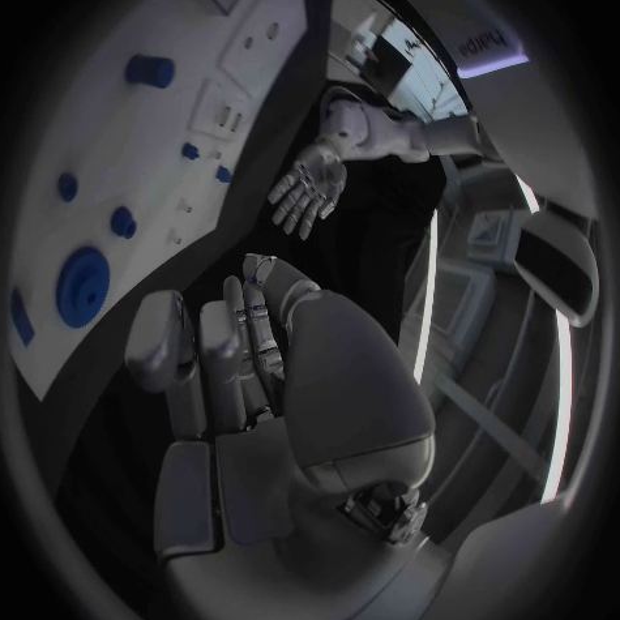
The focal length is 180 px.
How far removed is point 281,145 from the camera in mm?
473

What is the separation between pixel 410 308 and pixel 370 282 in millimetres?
1789

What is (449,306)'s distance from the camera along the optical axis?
187.7 centimetres

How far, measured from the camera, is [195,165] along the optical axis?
0.571 feet

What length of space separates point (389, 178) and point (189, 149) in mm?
1345

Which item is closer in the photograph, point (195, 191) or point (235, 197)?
point (195, 191)

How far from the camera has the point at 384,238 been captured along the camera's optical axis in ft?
3.511

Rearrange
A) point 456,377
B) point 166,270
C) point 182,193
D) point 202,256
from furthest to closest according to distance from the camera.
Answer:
1. point 456,377
2. point 202,256
3. point 166,270
4. point 182,193

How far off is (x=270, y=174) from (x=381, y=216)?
809 mm

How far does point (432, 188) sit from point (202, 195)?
171.0 centimetres

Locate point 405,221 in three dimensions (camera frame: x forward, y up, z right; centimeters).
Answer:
(112.9, 52.2, 70.4)

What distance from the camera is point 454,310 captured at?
1809mm

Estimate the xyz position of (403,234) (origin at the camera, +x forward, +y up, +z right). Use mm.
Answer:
(1131, 438, 683)

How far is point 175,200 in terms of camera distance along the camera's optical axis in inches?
6.80

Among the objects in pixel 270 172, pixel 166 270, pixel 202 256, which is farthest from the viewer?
pixel 270 172

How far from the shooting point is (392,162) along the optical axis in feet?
3.524

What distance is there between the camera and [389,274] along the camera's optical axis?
1098 mm

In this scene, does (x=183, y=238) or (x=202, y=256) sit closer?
(x=183, y=238)

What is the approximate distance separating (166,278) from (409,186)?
1539 millimetres

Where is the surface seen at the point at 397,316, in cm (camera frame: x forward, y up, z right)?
(112.5, -3.6, 60.0)

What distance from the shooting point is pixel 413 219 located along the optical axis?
45.73 inches

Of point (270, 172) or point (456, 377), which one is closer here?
point (270, 172)

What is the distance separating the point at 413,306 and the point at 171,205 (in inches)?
109.59
